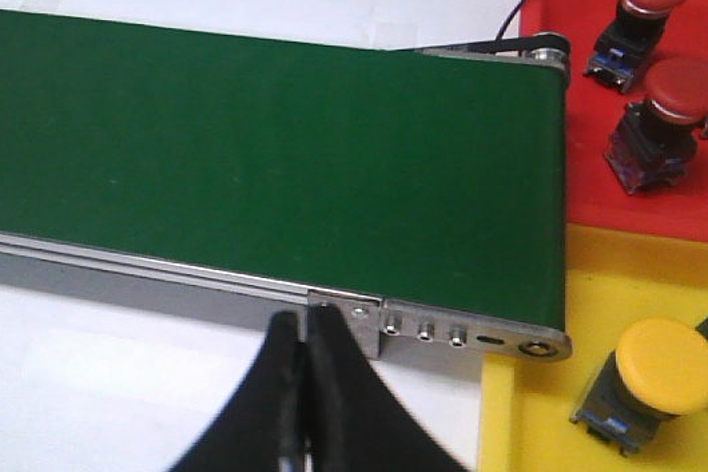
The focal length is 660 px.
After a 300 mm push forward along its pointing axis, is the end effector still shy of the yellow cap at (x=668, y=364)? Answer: no
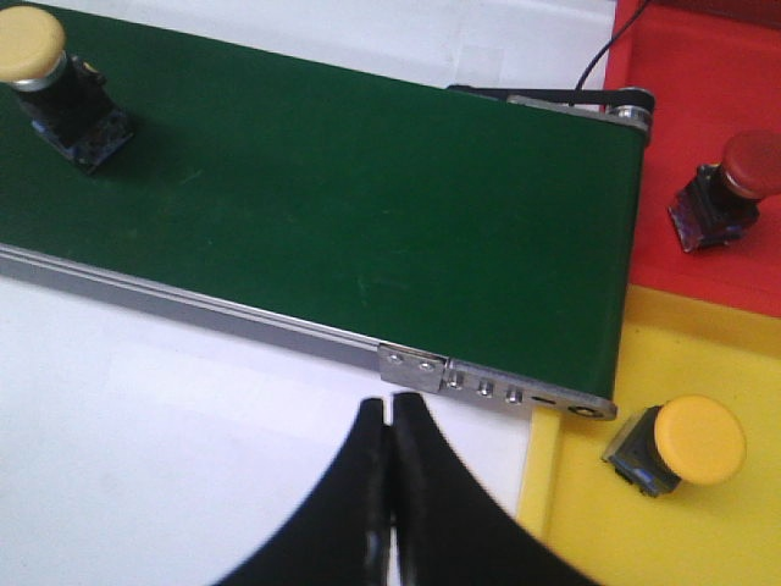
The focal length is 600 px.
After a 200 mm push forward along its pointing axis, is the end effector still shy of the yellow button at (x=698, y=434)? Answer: no
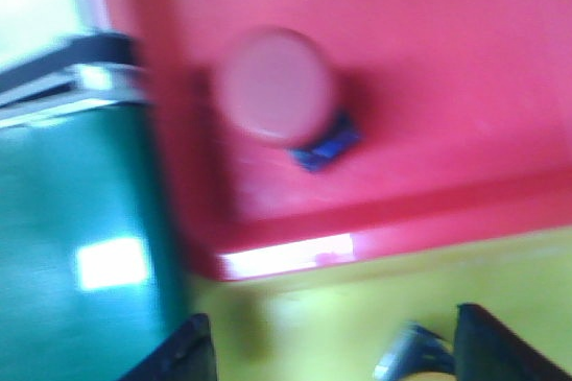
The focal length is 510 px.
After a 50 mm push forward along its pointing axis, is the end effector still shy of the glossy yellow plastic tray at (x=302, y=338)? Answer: yes
